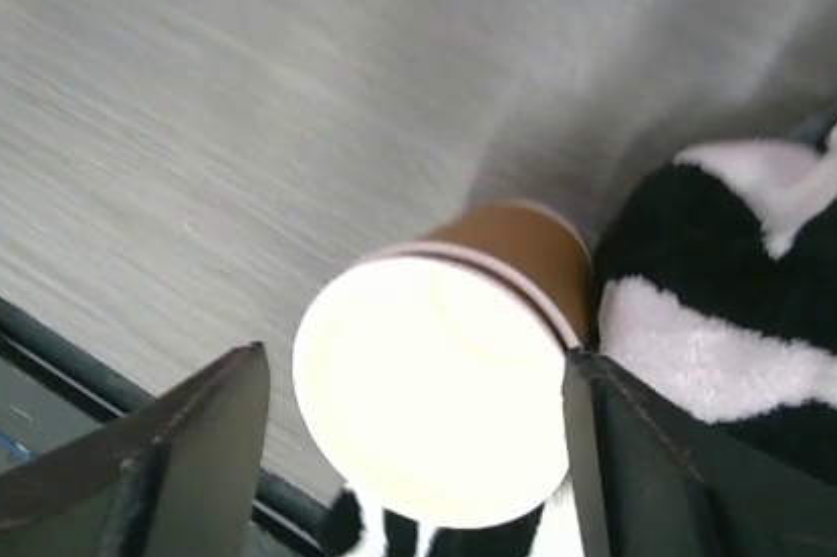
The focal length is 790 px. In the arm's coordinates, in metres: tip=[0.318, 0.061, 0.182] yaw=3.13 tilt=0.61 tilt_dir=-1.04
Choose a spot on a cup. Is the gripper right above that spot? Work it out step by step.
Cup: at (432, 348)
Spot straight below the gripper: (575, 173)
Offset right in the image ≈ -0.026 m
Offset up in the image ≈ -0.038 m
Image right, in the arm's axes = (cos(yaw), sin(yaw)) = (cos(3.13), sin(3.13)) = (-1.000, 0.012)
Image up, in the arm's axes = (-sin(yaw), cos(yaw)) = (-0.012, -1.000)
Move = offset right × image right + offset up × image up = -0.026 × (-1.000, 0.012) + (-0.038) × (-0.012, -1.000) = (0.026, 0.038) m
New position = tip + move = (0.318, 0.061) + (0.026, 0.038) = (0.344, 0.099) m
Distance to move = √(0.026² + 0.038²) = 0.046 m
Lined up (within 0.02 m)? 0.046 ≥ 0.02, so no
